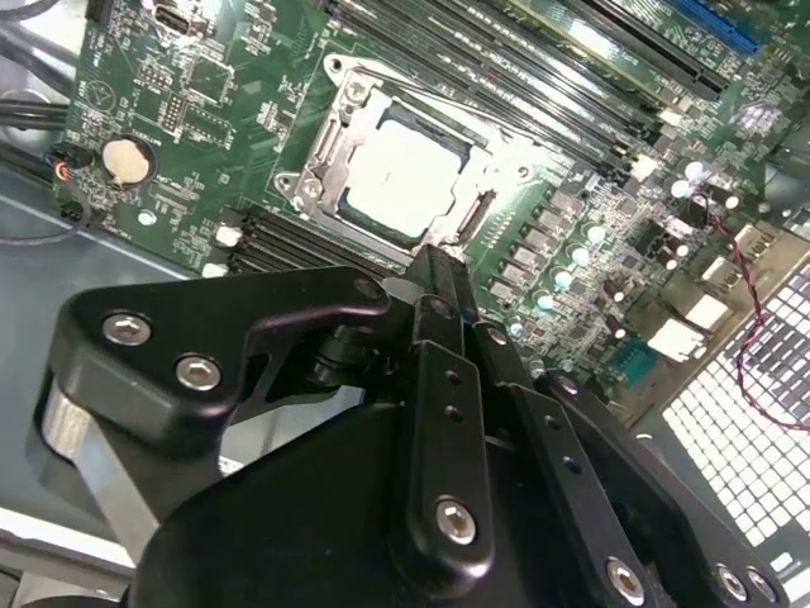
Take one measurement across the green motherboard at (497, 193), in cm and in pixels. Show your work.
Physical span ≈ 32.2 cm
Opposite edges: (87, 193), (762, 193)
Apparent span = 762 − 87 = 675 px
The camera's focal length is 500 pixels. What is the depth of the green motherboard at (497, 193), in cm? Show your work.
Distance from the camera = focal length × physical span ÷ apparent span = 500 × 32.2 ÷ 675 = 23.9 cm
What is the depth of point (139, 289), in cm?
7.8
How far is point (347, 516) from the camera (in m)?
0.065
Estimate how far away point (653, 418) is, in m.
0.254
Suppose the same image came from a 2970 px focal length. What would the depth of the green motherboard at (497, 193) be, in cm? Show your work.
Distance from the camera = focal length × physical span ÷ apparent span = 2970 × 32.2 ÷ 675 = 141.7 cm
